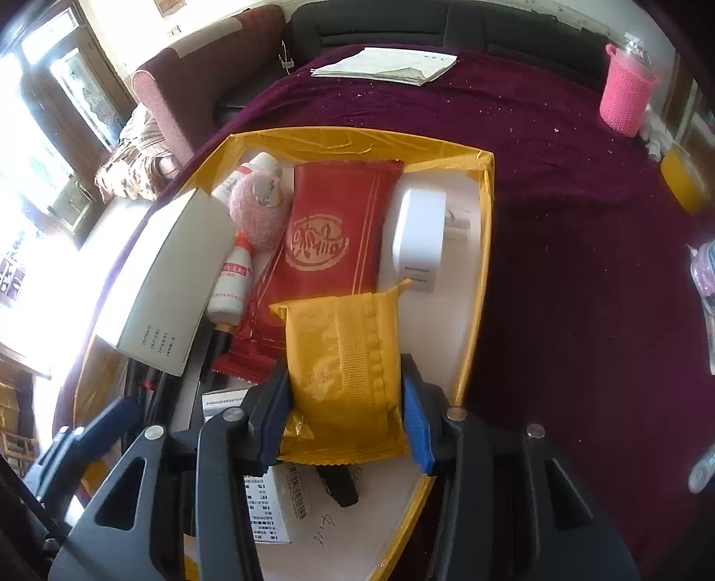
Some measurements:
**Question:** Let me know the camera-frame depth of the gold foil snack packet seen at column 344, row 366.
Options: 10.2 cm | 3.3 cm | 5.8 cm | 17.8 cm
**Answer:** 10.2 cm

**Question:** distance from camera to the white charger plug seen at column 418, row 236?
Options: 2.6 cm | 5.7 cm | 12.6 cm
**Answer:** 12.6 cm

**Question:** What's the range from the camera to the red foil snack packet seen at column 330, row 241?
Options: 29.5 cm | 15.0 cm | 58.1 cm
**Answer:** 15.0 cm

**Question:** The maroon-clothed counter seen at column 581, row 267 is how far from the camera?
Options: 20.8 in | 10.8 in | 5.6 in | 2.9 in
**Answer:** 5.6 in

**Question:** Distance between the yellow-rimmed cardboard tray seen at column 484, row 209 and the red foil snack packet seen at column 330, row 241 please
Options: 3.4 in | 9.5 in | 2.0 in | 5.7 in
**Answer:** 3.4 in

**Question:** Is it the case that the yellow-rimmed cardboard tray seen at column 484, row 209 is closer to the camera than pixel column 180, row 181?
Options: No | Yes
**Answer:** Yes

